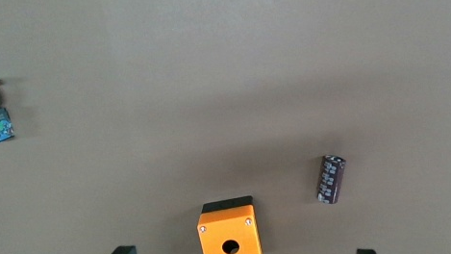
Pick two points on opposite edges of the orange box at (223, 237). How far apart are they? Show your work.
True size ≈ 7.4 cm
Opposite edges: (200, 242), (256, 232)
Size in pixels = √((256 - 200)² + (242 - 232)²) = 57 px
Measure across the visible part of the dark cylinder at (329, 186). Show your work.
True size ≈ 6.7 cm
Opposite edges: (326, 203), (335, 156)
Size in pixels = √((335 - 326)² + (203 - 156)²) = 48 px
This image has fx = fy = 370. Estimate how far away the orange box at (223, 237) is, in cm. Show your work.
Distance = focal length · true size / size in pixels = 370 · 7.4 / 57 = 48.0 cm
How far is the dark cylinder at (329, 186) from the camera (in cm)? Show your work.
Distance = focal length · true size / size in pixels = 370 · 6.7 / 48 = 51.6 cm
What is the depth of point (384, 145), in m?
0.526
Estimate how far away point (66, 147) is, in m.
0.494
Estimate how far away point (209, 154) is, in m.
0.511
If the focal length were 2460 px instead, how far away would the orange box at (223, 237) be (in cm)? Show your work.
Distance = focal length · true size / size in pixels = 2460 · 7.4 / 57 = 319.4 cm
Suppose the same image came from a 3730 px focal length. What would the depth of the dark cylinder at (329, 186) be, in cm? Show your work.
Distance = focal length · true size / size in pixels = 3730 · 6.7 / 48 = 520.6 cm
